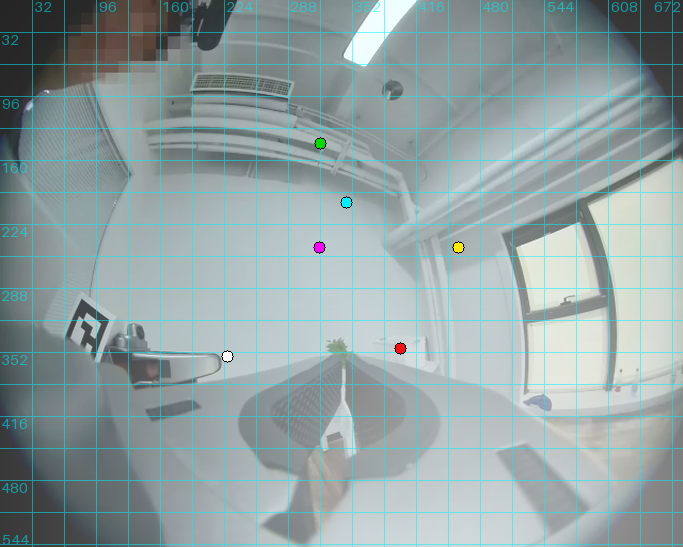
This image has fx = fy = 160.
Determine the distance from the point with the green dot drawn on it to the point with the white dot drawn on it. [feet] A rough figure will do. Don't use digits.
seven feet
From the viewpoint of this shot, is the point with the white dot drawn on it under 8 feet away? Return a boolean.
true
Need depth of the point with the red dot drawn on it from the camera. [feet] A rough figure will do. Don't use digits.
three feet
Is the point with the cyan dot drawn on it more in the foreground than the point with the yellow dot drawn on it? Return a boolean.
false
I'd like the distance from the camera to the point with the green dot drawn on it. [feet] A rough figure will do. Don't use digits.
four feet
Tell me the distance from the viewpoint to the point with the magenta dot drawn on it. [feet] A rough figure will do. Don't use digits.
five feet
